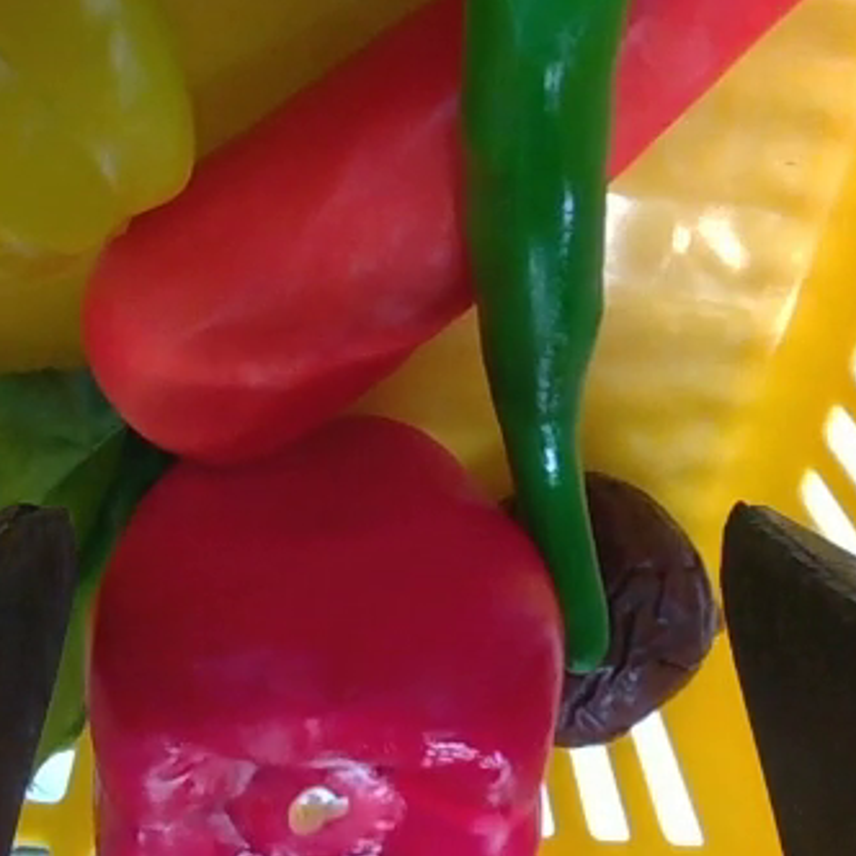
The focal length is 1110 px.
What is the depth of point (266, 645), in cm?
14.7
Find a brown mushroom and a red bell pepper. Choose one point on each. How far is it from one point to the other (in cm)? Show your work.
Brown mushroom: pixel (643, 604), depth: about 19.1 cm
Red bell pepper: pixel (315, 718), depth: about 14.3 cm
Difference in the image plane: about 5.3 cm
Depth difference = 19.1 - 14.3 = 4.8 cm
Total distance = sqrt(difference in the image plane^2 + depth difference^2) = sqrt(5.3^2 + 4.8^2) = 7.2 cm
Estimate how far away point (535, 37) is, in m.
0.130
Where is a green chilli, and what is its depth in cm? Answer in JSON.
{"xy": [545, 148], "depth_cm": 13.7}
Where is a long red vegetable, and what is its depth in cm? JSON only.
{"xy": [380, 225], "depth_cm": 15.5}
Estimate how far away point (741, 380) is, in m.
0.215
